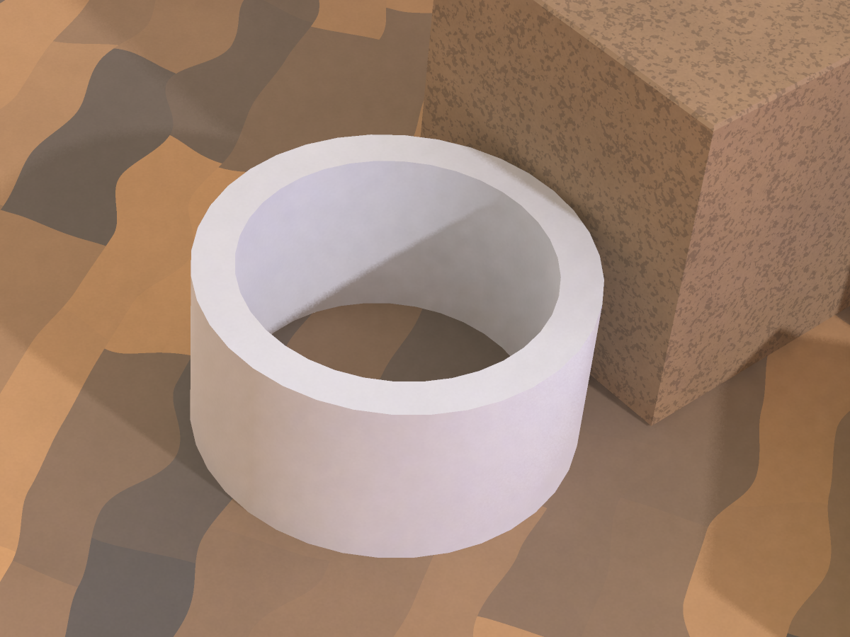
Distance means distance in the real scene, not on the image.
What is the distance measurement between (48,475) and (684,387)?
157 mm

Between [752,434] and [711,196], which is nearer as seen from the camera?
[711,196]

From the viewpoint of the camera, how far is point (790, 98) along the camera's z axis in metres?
0.505

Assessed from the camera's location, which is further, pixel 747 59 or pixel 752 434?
pixel 752 434

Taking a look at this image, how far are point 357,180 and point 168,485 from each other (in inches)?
3.47

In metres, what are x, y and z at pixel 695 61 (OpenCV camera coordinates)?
(0.061, -0.058, 0.507)

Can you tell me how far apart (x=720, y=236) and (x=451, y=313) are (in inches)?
3.38

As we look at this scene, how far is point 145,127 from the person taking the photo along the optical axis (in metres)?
0.626

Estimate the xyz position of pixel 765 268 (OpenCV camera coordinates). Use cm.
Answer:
(8.3, -1.2, 54.7)

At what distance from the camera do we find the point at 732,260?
0.533 meters

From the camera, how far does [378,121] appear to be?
0.635 metres

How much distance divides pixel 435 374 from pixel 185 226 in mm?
84

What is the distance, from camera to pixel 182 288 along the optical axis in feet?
1.901

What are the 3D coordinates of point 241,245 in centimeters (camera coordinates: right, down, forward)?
(-4.3, -1.7, 52.8)

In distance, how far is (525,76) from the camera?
0.535 m

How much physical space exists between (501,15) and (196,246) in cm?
9.1

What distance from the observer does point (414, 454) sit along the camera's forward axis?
1.625 feet

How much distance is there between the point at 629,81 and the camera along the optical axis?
1.660 feet

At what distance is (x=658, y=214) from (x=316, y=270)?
0.314 feet

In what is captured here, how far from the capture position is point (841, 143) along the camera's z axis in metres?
0.535
